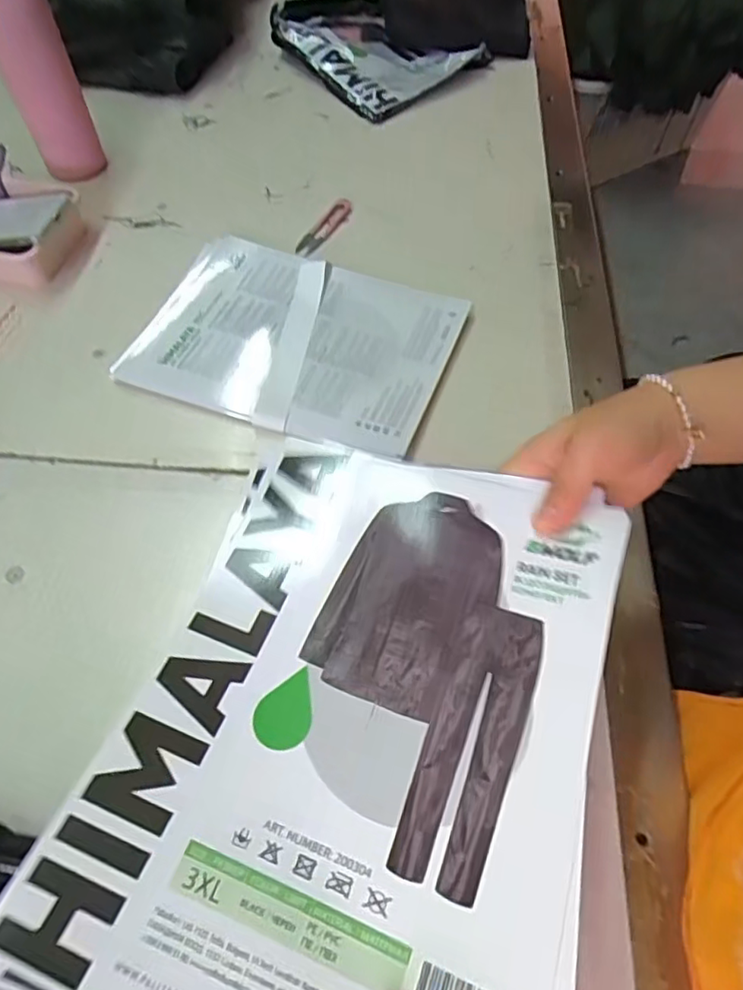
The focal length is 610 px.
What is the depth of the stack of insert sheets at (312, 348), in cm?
60.3
